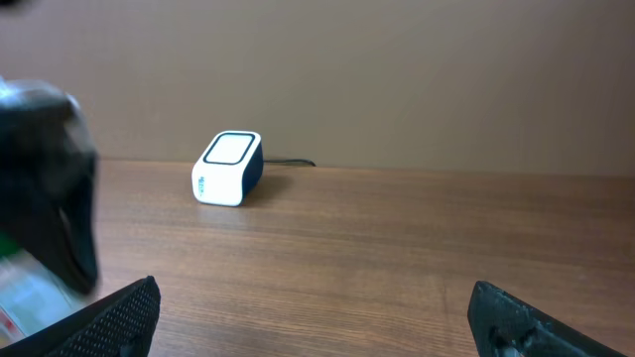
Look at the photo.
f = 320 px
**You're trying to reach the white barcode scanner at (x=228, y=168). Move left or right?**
Confirmed: left.

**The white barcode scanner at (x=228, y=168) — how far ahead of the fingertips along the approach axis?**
It's 387 mm.

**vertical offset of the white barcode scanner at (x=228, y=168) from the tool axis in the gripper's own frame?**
Go 123 mm down.

